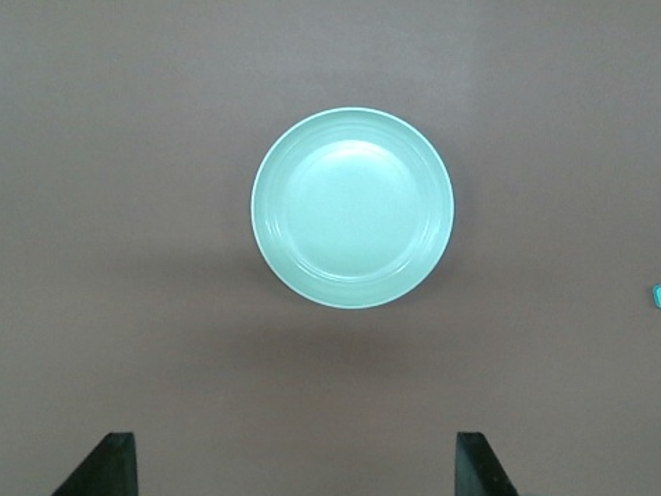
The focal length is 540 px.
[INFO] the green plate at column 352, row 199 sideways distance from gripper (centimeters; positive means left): -3
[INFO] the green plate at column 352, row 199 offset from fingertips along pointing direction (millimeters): 389
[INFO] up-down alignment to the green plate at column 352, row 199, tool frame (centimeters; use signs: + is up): 7
